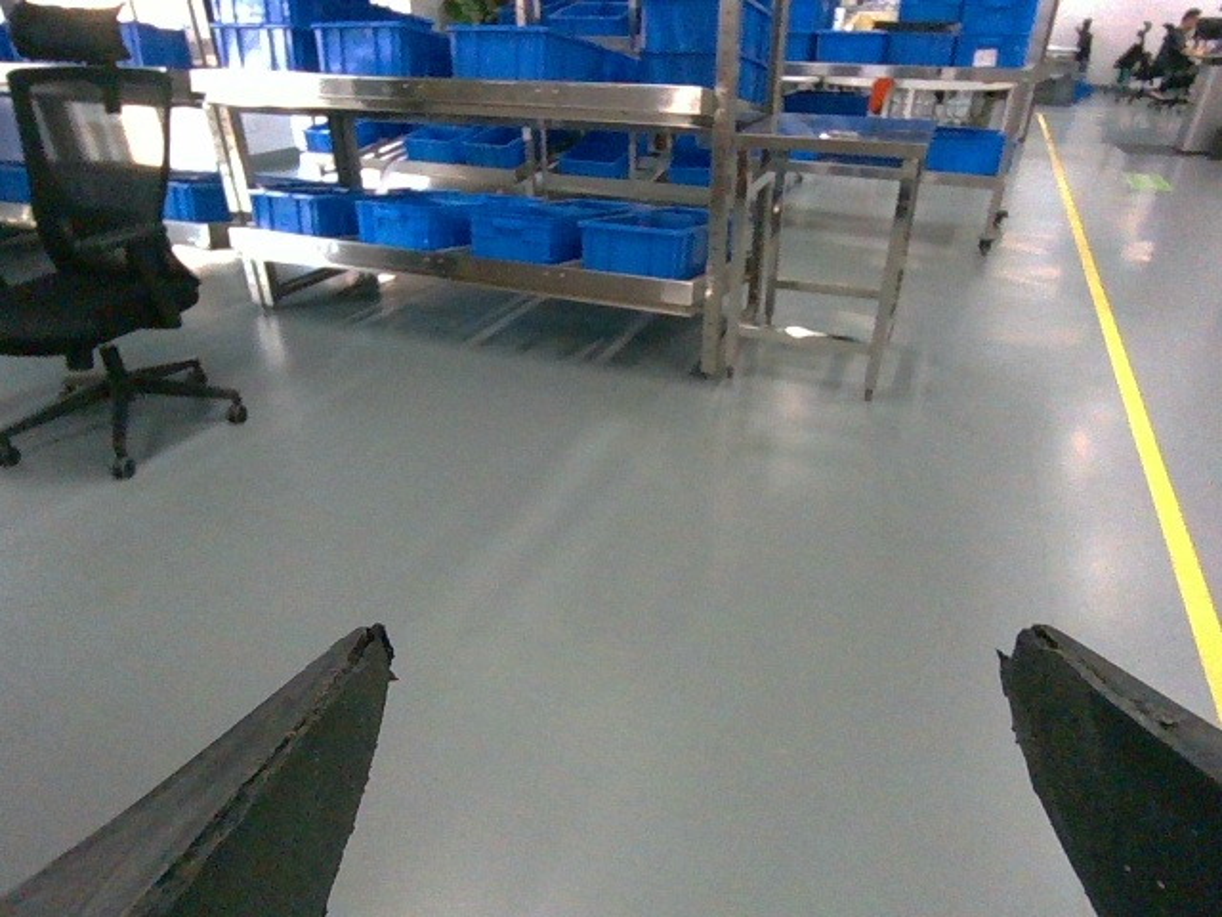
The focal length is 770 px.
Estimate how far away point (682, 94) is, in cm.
208.5
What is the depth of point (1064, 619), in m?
1.575
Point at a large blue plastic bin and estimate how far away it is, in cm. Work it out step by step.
Position in the image: (646, 243)
Opposite edges: (583, 243), (707, 243)
Size in the image = 707 - 583 = 124 px
Actual size ~ 39.6 cm
Distance from the camera = focal length * actual size / size in the image = 770 * 39.6 / 124 = 245.9 cm
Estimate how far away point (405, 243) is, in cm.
267.3
